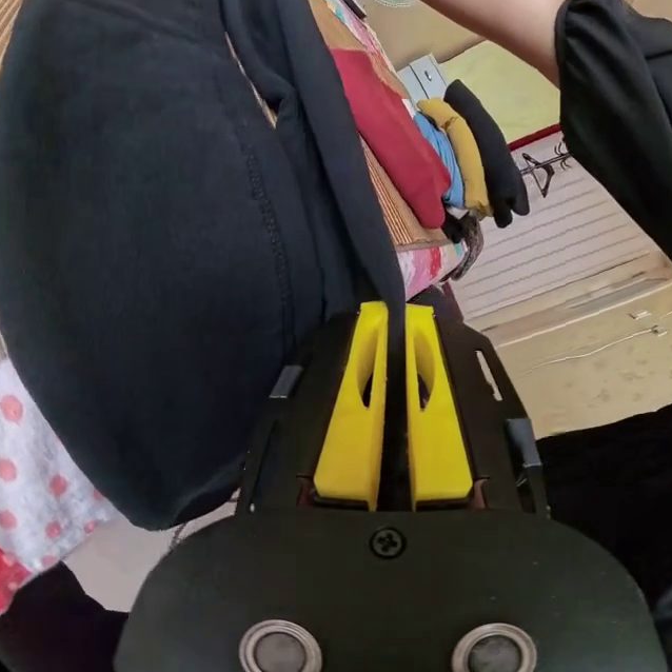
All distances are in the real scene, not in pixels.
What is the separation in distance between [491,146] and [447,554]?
930mm

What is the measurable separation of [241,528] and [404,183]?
0.60m

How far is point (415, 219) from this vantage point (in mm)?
554

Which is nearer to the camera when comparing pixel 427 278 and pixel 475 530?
pixel 475 530

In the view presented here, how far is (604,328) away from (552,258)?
4.198ft

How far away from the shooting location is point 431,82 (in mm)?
1732

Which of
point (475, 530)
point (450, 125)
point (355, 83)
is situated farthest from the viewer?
point (450, 125)

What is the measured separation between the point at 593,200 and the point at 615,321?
1440 mm

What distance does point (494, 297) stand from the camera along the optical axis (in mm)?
2729

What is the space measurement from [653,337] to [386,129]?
1.58m

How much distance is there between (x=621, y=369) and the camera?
3.023 ft

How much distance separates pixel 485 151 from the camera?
2.182 feet

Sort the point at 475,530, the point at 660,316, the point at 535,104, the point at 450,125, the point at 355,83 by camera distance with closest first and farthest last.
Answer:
the point at 475,530 → the point at 355,83 → the point at 450,125 → the point at 660,316 → the point at 535,104

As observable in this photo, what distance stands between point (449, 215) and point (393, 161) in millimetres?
382

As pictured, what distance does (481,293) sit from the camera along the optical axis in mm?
2787

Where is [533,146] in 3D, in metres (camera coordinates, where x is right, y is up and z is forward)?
(1.679, 1.692, 1.886)

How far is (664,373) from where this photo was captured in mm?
703

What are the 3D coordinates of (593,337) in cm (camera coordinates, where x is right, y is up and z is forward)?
(145.6, -3.8, 127.2)

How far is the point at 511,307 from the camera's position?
2.64 metres

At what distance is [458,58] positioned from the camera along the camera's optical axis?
168.4 centimetres

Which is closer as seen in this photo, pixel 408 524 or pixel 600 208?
pixel 408 524

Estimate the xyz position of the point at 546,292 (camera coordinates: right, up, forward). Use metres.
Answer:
(2.034, 0.409, 2.385)

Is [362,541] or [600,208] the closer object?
[362,541]
